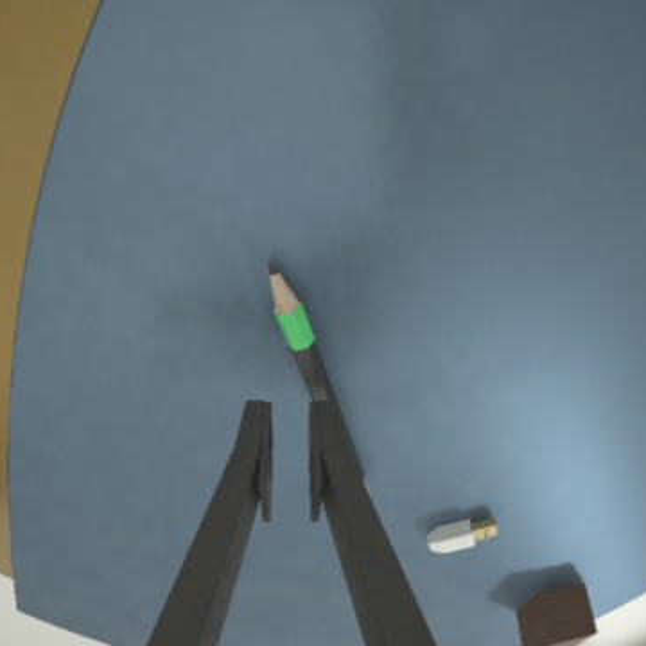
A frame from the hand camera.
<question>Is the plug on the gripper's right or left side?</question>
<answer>I'd say right.</answer>
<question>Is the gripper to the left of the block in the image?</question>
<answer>yes</answer>
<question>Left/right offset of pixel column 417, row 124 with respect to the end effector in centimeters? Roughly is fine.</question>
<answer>From here, 3 cm right.</answer>
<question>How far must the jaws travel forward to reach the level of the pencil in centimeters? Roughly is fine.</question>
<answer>It's 1 cm.</answer>
